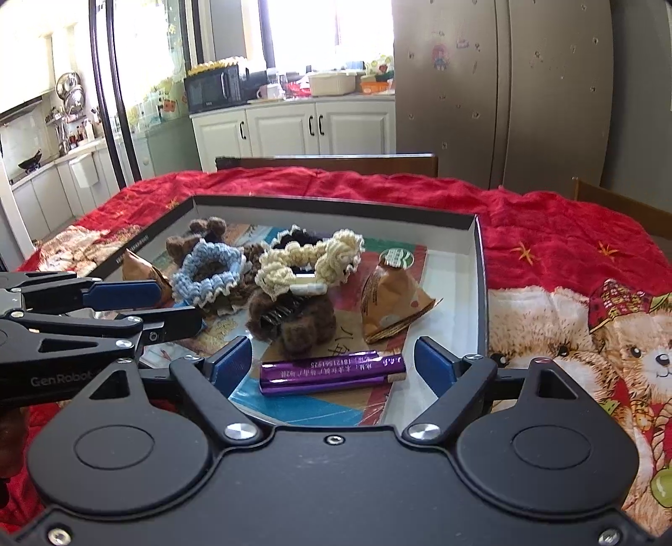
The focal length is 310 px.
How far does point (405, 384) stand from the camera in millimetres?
165

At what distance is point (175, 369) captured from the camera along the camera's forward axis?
79 millimetres

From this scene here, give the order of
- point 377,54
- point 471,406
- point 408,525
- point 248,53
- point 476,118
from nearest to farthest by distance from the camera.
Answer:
point 408,525
point 471,406
point 476,118
point 377,54
point 248,53

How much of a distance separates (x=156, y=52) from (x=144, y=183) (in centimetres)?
178.7

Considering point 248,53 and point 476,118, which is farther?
point 248,53

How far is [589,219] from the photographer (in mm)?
299

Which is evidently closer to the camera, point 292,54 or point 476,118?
point 476,118

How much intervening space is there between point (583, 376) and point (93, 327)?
275mm

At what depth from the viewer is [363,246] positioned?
0.278 meters

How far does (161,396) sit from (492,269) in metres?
0.254

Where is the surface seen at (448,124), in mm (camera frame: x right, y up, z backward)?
(433, 529, -1045)

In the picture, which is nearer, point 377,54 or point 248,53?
point 377,54

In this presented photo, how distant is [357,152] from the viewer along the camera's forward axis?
158.6 centimetres

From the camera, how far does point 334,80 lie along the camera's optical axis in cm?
148.6

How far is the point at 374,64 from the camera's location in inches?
57.96

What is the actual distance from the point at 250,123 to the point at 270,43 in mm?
715

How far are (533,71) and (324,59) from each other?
1.384 meters

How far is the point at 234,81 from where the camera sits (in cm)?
155.0

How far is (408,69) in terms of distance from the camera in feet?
3.196

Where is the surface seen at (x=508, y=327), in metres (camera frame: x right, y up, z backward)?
(0.122, -0.045, -0.192)

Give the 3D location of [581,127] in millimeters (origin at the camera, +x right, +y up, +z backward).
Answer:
(954, 528, -834)

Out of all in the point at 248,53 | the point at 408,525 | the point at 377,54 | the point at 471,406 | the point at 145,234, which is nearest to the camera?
the point at 408,525

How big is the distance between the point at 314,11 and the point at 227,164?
173.6 centimetres
